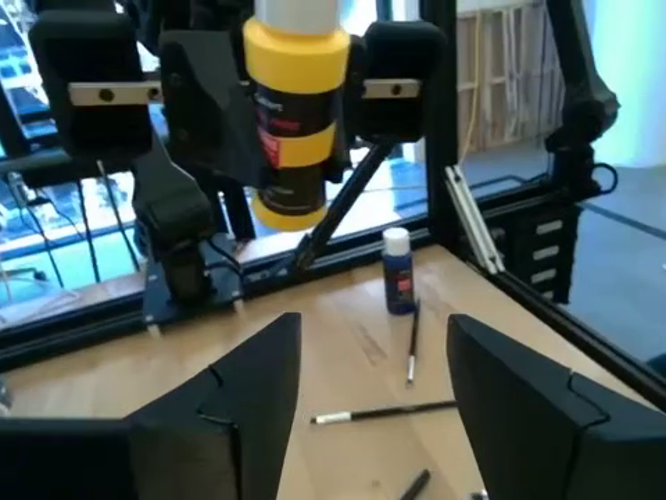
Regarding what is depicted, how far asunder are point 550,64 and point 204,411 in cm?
390.5

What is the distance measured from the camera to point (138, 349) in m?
0.527

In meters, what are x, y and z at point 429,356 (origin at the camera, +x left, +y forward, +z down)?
(-0.097, 0.452, 0.107)

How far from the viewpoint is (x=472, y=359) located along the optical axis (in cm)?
8.9

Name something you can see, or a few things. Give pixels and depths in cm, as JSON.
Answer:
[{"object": "bottle", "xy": [296, 117], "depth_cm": 14.2}]

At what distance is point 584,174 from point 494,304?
1.079ft

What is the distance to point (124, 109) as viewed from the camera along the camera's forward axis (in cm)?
20.8

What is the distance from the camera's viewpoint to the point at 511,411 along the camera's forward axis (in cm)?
7.4

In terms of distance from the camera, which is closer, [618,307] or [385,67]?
[385,67]

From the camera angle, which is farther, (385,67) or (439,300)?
(439,300)

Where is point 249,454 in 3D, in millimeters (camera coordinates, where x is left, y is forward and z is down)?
(12, 63, 29)

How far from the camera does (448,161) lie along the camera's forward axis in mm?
602

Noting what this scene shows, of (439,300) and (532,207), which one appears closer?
(439,300)

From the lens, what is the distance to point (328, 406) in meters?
0.412

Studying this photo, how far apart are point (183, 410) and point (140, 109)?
189 millimetres

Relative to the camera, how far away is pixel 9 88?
2.875 ft

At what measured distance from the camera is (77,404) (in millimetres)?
459

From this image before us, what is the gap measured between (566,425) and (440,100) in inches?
22.04
